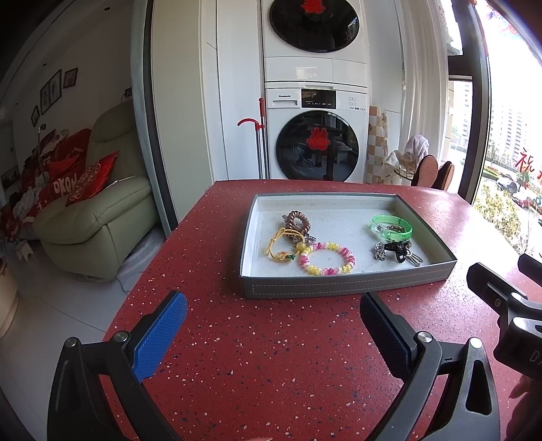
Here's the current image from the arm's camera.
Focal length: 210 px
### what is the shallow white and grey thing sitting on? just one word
table

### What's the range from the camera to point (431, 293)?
20.7 cm

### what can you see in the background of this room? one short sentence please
there's a pale sofa with red cushions, two stacked front-loading machines, a brown chair back, a curtain and some framed pictures.

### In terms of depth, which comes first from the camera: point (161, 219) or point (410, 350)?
point (410, 350)

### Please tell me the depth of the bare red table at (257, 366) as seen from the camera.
16.2 cm

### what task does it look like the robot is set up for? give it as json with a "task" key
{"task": "handling bracelets and other small accessories in a tray"}

